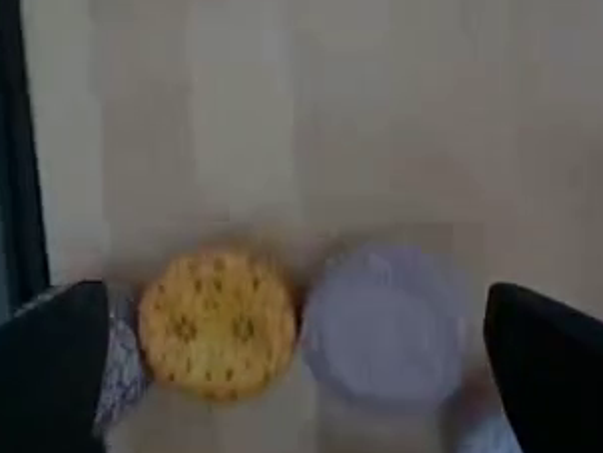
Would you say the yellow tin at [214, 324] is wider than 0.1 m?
nope

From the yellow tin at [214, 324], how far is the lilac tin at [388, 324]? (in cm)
6.4 cm

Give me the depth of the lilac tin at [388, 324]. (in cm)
22.9 cm

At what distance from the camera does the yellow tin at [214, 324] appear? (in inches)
9.7 in

